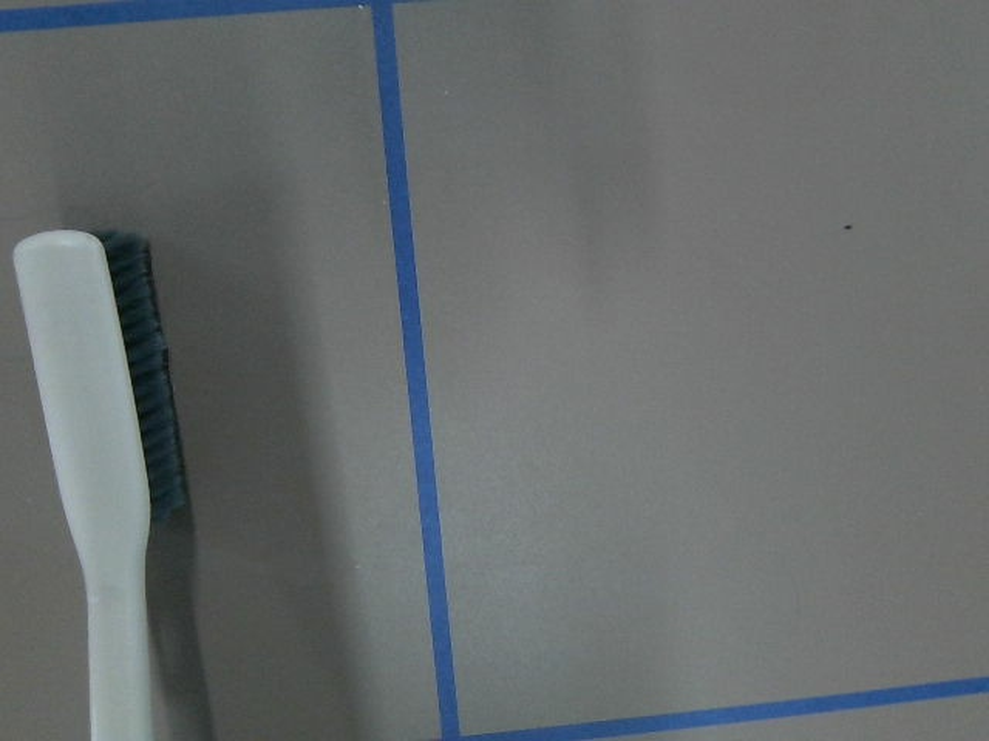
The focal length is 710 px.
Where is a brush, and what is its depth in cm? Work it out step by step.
Pixel: (87, 286)
Opposite edges: (61, 492), (183, 472)
Apparent size = sqrt((183 - 61)^2 + (492 - 472)^2) = 124 px
Physical size: about 5.9 cm
Distance = focal length * physical size / apparent size = 710 * 5.9 / 124 = 33.8 cm
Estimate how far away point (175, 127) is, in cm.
34.9
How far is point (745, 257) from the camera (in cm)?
37.0
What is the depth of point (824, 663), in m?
0.401
